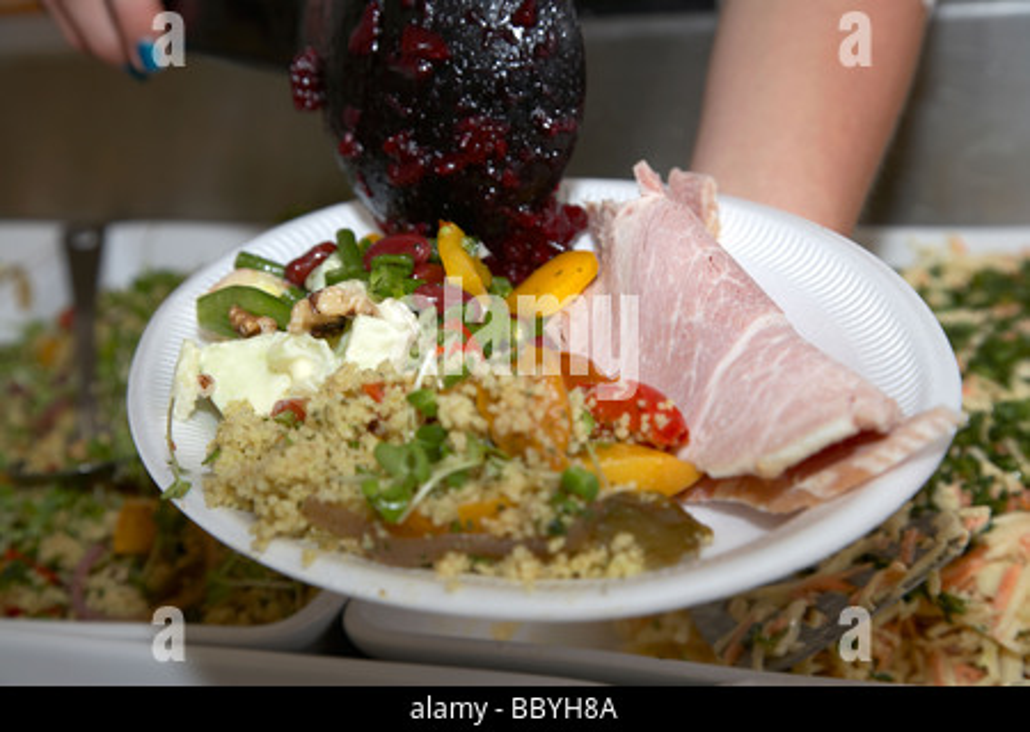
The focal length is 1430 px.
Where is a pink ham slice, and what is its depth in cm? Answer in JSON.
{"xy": [733, 355], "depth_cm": 38.9}
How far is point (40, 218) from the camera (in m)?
0.757
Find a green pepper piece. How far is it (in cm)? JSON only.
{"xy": [241, 300], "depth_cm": 43.6}
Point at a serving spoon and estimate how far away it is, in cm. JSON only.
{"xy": [83, 353], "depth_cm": 65.0}
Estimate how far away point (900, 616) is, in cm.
46.9
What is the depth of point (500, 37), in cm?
42.2
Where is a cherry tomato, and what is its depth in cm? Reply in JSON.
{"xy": [637, 415], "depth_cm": 38.5}
